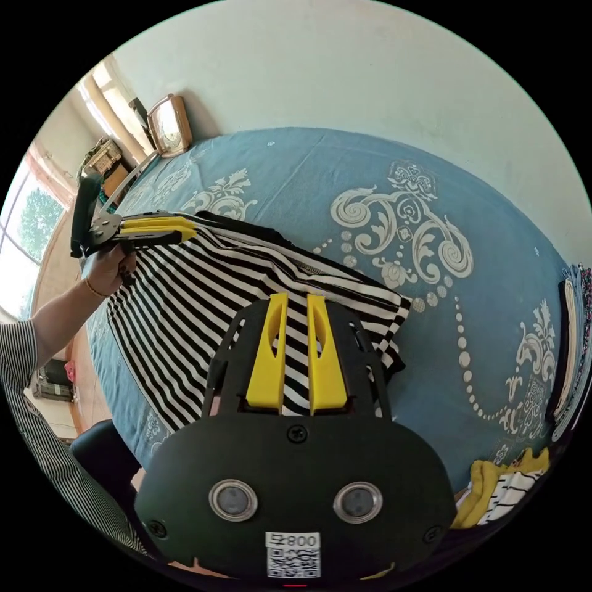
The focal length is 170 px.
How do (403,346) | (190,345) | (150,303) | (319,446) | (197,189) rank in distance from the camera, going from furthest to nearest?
(197,189)
(150,303)
(190,345)
(403,346)
(319,446)

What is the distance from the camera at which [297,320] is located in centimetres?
24.4

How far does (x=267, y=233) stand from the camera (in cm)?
29.7

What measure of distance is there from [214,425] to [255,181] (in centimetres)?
52.0

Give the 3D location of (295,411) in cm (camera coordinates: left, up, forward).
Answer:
(0.5, -15.2, 20.6)

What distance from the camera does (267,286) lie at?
0.900 ft

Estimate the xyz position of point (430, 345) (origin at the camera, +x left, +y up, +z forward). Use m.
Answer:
(-0.196, -0.068, 0.207)

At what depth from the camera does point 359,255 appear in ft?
0.906

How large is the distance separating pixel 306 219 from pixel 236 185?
27.4cm

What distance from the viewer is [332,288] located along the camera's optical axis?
0.776ft

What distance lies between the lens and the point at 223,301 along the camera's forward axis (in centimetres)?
28.6

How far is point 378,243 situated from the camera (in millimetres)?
276

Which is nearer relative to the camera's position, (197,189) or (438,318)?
(438,318)

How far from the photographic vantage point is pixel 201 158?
1.890 feet

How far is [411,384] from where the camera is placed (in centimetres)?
19.6

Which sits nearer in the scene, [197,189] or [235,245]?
[235,245]

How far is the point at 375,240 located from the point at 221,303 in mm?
294

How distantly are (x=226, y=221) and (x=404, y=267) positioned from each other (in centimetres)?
37.7

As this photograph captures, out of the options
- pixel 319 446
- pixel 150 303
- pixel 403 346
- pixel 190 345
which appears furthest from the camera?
pixel 150 303

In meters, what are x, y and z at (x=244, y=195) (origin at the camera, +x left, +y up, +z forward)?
(0.141, 0.272, 0.391)

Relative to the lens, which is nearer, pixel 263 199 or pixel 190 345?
pixel 190 345

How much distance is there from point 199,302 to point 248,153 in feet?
1.831

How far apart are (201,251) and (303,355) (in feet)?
1.019
